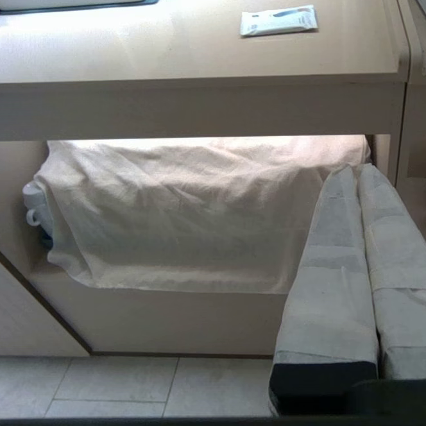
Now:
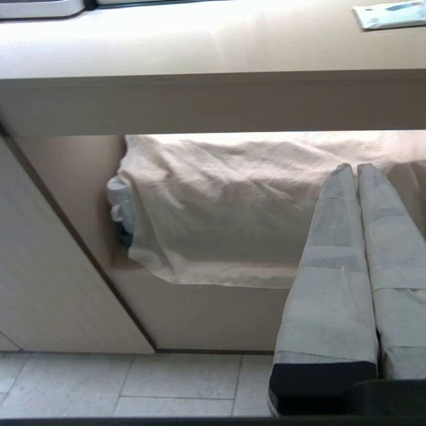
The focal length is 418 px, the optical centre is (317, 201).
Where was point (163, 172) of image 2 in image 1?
[79, 177]
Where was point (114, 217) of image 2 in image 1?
[30, 222]
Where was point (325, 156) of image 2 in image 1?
[239, 160]
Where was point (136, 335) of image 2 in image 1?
[67, 338]
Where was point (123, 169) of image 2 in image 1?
[39, 173]
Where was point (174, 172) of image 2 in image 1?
[89, 176]
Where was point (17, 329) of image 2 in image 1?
out of view
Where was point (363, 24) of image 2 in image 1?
[242, 30]
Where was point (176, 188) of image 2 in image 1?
[92, 192]
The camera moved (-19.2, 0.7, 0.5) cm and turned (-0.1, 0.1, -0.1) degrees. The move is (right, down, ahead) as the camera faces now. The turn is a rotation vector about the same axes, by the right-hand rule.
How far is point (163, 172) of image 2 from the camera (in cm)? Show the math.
Match in image 1: (79, 177)
Lens distortion: small
With the camera's turn undone = (79, 177) rotated by (0.1, -0.1, 0.1) degrees = (78, 176)
Parallax in x = 78 - 163 = -85 px
Pixels from centre = 78 - 317 = -239 px
Depth = (focal length · move right - pixels from centre · move ahead) / parallax = (418 · (-19.2) - (-239) · 0.5) / (-85) = (-8025.6 - (-119.5)) / (-85) = -7906.1 / (-85) = 93.0 cm
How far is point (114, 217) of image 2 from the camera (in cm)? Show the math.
Match in image 1: (30, 222)
Lens distortion: small
With the camera's turn undone = (30, 222) rotated by (0.1, -0.1, 0.1) degrees = (29, 221)
Parallax in x = 29 - 114 = -85 px
Pixels from centre = 29 - 317 = -288 px
Depth = (focal length · move right - pixels from centre · move ahead) / parallax = (418 · (-19.2) - (-288) · 0.5) / (-85) = (-8025.6 - (-144)) / (-85) = -7881.6 / (-85) = 92.7 cm
